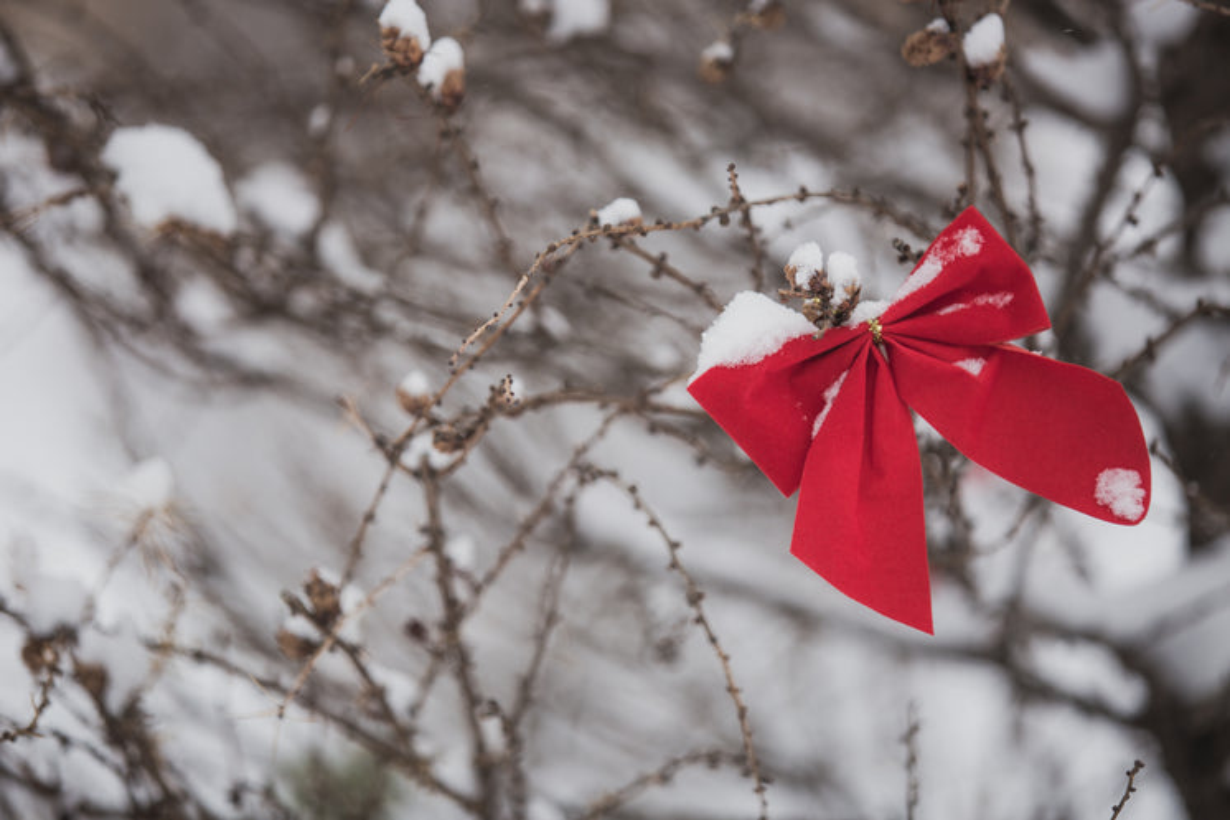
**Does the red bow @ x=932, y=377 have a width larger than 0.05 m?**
Yes

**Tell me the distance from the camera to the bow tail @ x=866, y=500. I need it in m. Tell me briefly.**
About 0.227 m.

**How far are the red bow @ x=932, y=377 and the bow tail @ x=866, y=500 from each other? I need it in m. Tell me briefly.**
About 0.034 m, straight-line.

